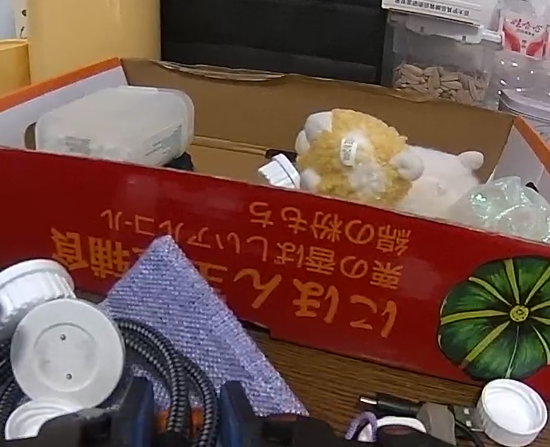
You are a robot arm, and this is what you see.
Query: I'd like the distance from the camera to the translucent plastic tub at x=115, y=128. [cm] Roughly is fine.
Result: 26 centimetres, roughly.
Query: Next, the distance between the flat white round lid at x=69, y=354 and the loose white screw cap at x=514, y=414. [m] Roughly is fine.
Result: My estimate is 0.17 metres.
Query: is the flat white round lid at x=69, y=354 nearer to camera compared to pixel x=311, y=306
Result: Yes.
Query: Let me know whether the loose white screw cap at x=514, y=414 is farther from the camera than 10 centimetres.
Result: Yes.
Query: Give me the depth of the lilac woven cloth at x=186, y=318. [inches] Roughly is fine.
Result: Maybe 8 inches.
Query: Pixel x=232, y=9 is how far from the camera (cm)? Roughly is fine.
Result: Somewhere near 55 centimetres.
